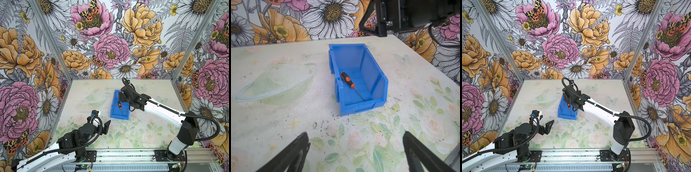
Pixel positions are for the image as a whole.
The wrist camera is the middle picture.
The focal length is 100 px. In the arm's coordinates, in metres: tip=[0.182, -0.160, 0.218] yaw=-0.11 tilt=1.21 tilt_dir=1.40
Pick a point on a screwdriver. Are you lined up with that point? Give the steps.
Screwdriver: at (348, 80)
Going straight down, the gripper lands at: (342, 163)
Error right in the image ~ 0.000 m
Error up in the image ~ 0.255 m
Image right, in the arm's axes = (cos(yaw), sin(yaw)) = (cos(-0.11), sin(-0.11)) = (0.994, -0.110)
Image up, in the arm's axes = (-sin(yaw), cos(yaw)) = (0.110, 0.994)
Move = error right * image right + error up * image up = 0.000 * (0.994, -0.110) + 0.255 * (0.110, 0.994) = (0.028, 0.253) m
Target = tip + move = (0.182, -0.160) + (0.028, 0.253) = (0.210, 0.093) m
Length of the move = sqrt(0.028**2 + 0.253**2) = 0.255 m
Lined up (within 0.02 m)? 0.255 >= 0.02, so no
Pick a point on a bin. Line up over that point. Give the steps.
Bin: at (378, 83)
Going straight down, the gripper lands at: (342, 163)
Error right in the image ~ 0.102 m
Error up in the image ~ 0.198 m
Image right, in the arm's axes = (cos(yaw), sin(yaw)) = (cos(-0.11), sin(-0.11)) = (0.994, -0.110)
Image up, in the arm's axes = (-sin(yaw), cos(yaw)) = (0.110, 0.994)
Move = error right * image right + error up * image up = 0.102 * (0.994, -0.110) + 0.198 * (0.110, 0.994) = (0.123, 0.186) m
Target = tip + move = (0.182, -0.160) + (0.123, 0.186) = (0.305, 0.026) m
Length of the move = sqrt(0.123**2 + 0.186**2) = 0.223 m
Lined up already (within 0.02 m)? 0.223 >= 0.02, so no
